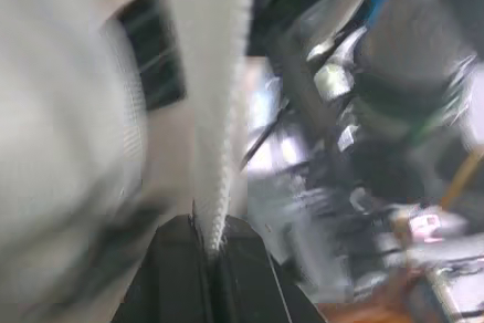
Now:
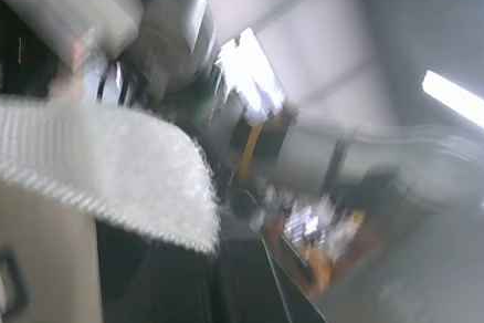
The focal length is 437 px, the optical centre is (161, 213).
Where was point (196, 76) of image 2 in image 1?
[420, 89]
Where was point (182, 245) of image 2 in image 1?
moved
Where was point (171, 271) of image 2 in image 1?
on the gripper
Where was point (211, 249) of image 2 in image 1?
moved
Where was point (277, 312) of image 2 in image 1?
on the gripper
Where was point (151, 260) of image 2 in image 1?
on the gripper
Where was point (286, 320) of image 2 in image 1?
on the gripper
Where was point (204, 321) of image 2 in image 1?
on the gripper
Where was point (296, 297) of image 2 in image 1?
on the gripper
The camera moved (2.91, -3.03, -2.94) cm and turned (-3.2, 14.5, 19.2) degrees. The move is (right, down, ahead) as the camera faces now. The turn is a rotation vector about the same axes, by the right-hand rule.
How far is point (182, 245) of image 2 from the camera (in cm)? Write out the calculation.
In image 1: it moved, so can't triangulate
Estimated depth ≈ 7.0 cm
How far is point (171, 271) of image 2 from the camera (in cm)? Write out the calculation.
In image 1: it moves with the camera, so can't triangulate
Estimated depth ≈ 6.7 cm
